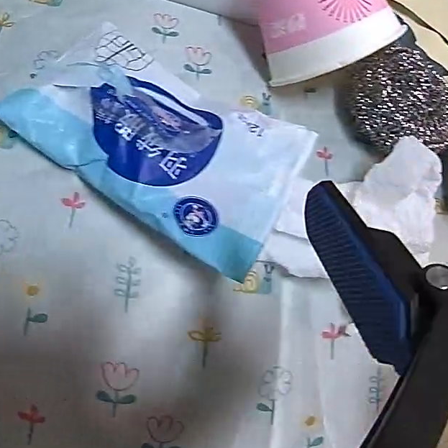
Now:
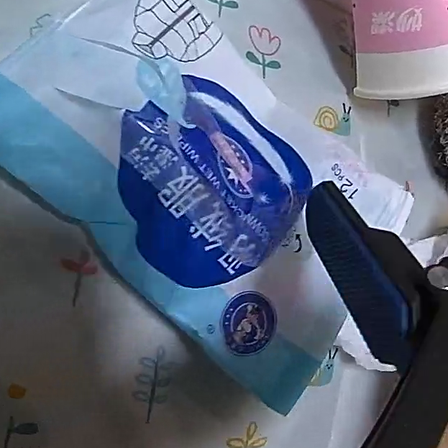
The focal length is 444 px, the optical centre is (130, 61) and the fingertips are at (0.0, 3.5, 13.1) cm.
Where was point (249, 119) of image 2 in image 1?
[177, 102]
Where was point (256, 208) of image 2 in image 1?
[181, 135]
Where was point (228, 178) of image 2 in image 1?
[160, 121]
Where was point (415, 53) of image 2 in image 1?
[304, 46]
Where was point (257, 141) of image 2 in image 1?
[183, 111]
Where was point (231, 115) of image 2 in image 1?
[164, 100]
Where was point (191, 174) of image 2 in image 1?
[132, 113]
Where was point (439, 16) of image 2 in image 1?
[317, 16]
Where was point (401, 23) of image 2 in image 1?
[290, 26]
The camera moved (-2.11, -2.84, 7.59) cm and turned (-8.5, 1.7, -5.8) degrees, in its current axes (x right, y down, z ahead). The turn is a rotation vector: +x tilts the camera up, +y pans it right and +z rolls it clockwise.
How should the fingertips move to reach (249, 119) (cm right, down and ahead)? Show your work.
In image 1: (177, 102)
Lens distortion: small
Corrected for the turn = (177, 102) rotated by (8.5, -1.7, 5.8) degrees = (163, 40)
Disparity in x = 163 − 249 = -86 px
Pixels from centre = 163 − 130 = 33 px
Depth = (focal length × move right − pixels from centre × move ahead) ÷ disparity = (444 × (-2.11) − 33 × 7.59) ÷ (-86) = (-936.84 − 250.47) ÷ (-86) = -1187.31 ÷ (-86) = 13.8 cm
Right of the camera = (x − centre x) × depth ÷ focal length = (249 − 130) × 13.8 ÷ 444 = 3.7 cm
Down from the camera = (y − centre y) × depth ÷ focal length = (119 − 61) × 13.8 ÷ 444 = 1.8 cm
Offset = (right, down, depth) − fingertips = (3.7, 1.8, 13.8) − (0.0, 3.5, 13.1) = (3.7, -1.7, 0.7) cm
Is that point where the fingertips would close? maybe
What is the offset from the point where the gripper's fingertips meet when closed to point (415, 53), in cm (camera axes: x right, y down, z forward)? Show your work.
In image 1: (304, 46)
Lens distortion: too large to triangulate
Estimated depth ≈ 14.2 cm
Right of the camera ≈ 10.7 cm
Down from the camera ≈ -0.3 cm
Offset = (right, down, depth) − fingertips = (10.7, -0.3, 14.2) − (0.0, 3.5, 13.1) = (10.7, -3.8, 1.1) cm
Is that point where the fingertips would close? no
